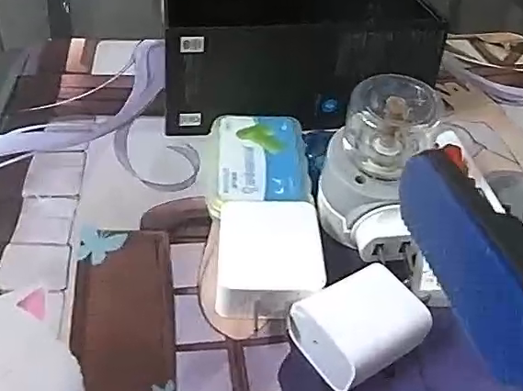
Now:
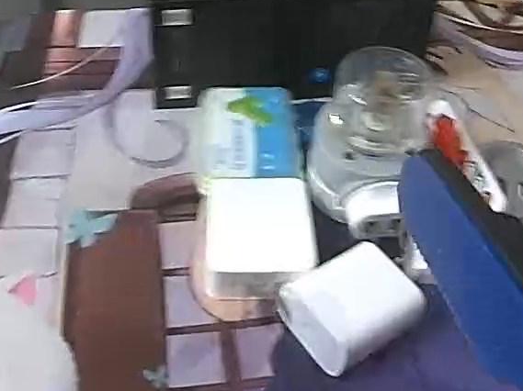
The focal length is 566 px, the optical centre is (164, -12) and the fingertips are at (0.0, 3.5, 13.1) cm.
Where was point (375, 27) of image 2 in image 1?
[385, 59]
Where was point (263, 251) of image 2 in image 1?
[273, 269]
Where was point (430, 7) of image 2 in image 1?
[439, 44]
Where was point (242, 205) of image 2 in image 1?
[252, 225]
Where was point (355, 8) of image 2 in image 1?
[365, 40]
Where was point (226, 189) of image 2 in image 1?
[237, 211]
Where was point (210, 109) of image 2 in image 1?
[221, 136]
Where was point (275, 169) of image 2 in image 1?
[285, 193]
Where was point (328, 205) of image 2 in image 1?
[337, 229]
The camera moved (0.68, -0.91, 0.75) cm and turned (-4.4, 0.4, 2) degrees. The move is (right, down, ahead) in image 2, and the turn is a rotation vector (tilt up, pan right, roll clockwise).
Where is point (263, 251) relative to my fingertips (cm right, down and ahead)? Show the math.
Same point in image 1: (273, 269)
Lens distortion: too large to triangulate
Depth ≈ 20.8 cm
Right of the camera ≈ 4.0 cm
Down from the camera ≈ 10.6 cm
Offset = (right, down, depth) - fingertips = (4.0, 10.6, 20.8) - (0.0, 3.5, 13.1) = (4.0, 7.1, 7.7) cm
Between the fingers? no
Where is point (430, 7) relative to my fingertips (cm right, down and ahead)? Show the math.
Same point in image 1: (439, 44)
Lens distortion: too large to triangulate
Depth ≈ 29.9 cm
Right of the camera ≈ 15.3 cm
Down from the camera ≈ 1.1 cm
Offset = (right, down, depth) - fingertips = (15.3, 1.1, 29.9) - (0.0, 3.5, 13.1) = (15.3, -2.4, 16.8) cm
Between the fingers? no
